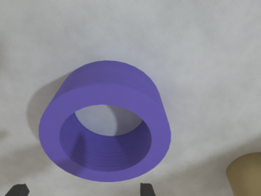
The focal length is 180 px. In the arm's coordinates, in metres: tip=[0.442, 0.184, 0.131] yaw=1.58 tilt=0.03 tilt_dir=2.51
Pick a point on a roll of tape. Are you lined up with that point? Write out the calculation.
Roll of tape: pixel (97, 148)
Going straight down, the gripper lands at: (102, 99)
Offset right in the picture ≈ -0.006 m
Offset up in the picture ≈ -0.048 m
Picture right, in the arm's axes = (cos(yaw), sin(yaw)) = (cos(1.58), sin(1.58)) = (-0.009, 1.000)
Picture up, in the arm's axes = (-sin(yaw), cos(yaw)) = (-1.000, -0.009)
Move = offset right × picture right + offset up × picture up = -0.006 × (-0.009, 1.000) + (-0.048) × (-1.000, -0.009) = (0.048, -0.006) m
Target = tip + move = (0.442, 0.184) + (0.048, -0.006) = (0.490, 0.178) m
Distance to move = √(0.048² + (-0.006)²) = 0.048 m
Lined up (within 0.02 m)? 0.048 ≥ 0.02, so no
